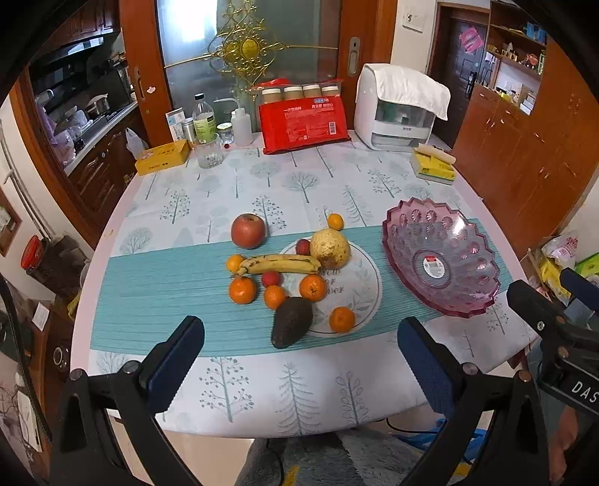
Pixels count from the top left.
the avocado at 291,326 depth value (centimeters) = 30.3
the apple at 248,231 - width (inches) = 2.6
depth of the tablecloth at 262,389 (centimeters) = 29.3
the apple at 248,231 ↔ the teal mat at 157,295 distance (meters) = 0.217
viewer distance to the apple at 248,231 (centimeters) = 40.3
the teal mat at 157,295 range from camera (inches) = 14.8
